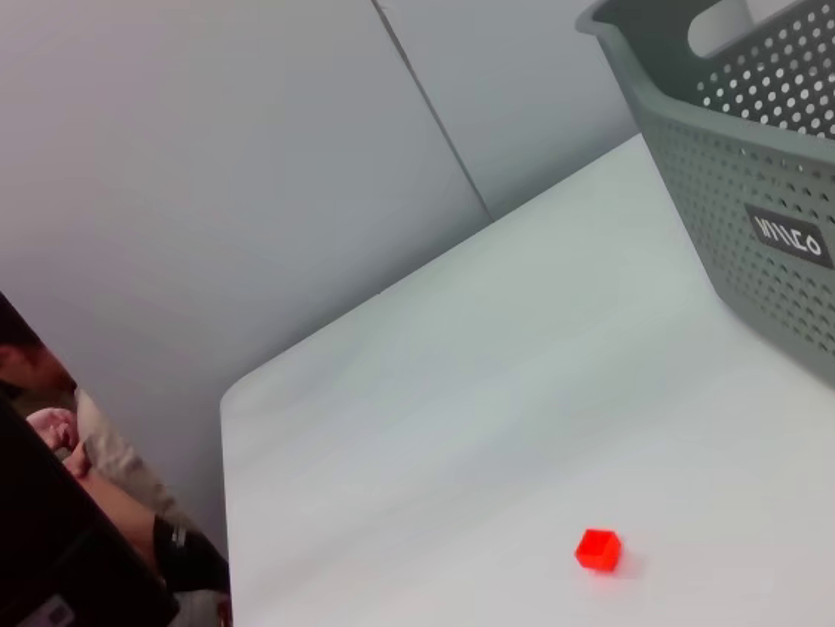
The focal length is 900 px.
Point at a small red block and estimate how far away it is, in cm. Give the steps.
Pixel: (599, 548)
Edges: (580, 543), (618, 555)
Apparent size = sqrt((618 - 580)^2 + (555 - 543)^2) = 40 px
Real size: about 1.8 cm
Depth = focal length * real size / apparent size = 900 * 1.8 / 40 = 40.5 cm
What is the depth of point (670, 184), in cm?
49.7
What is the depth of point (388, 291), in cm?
82.1
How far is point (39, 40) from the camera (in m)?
0.697
